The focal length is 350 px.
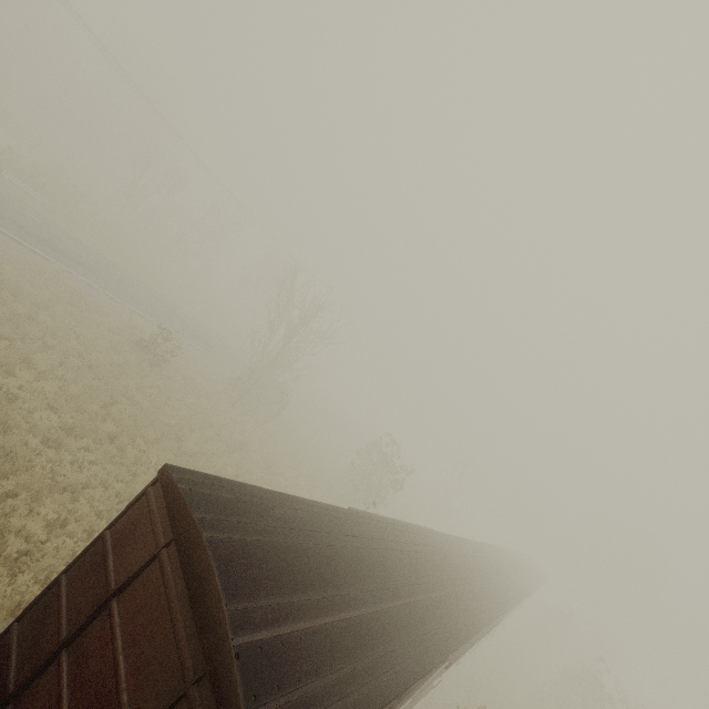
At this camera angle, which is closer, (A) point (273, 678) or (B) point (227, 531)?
(A) point (273, 678)

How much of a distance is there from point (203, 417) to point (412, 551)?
13034 millimetres

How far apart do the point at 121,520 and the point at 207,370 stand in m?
21.5

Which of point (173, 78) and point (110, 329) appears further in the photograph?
point (173, 78)

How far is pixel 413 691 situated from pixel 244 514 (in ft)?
20.8

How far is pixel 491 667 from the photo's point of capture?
22.3 m

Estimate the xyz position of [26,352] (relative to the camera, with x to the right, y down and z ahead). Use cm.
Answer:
(-1137, -6, 1227)

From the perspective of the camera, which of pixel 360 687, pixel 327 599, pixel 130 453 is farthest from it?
pixel 130 453

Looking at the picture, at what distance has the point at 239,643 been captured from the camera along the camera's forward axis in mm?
3352

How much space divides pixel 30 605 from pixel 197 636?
3250 mm

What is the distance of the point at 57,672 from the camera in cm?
418

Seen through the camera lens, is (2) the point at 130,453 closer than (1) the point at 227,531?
No

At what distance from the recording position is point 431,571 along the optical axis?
941 centimetres

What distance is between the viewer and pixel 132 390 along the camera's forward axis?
50.7 feet

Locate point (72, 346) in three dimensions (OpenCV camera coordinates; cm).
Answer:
(-1168, -34, 1469)

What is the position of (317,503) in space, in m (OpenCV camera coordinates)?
(-0.81, 3.25, 7.74)

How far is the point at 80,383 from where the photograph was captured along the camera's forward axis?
1334 cm

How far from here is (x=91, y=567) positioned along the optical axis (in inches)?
186

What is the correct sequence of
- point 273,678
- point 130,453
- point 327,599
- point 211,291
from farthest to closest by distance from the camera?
1. point 211,291
2. point 130,453
3. point 327,599
4. point 273,678

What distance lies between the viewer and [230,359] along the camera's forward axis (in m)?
30.8
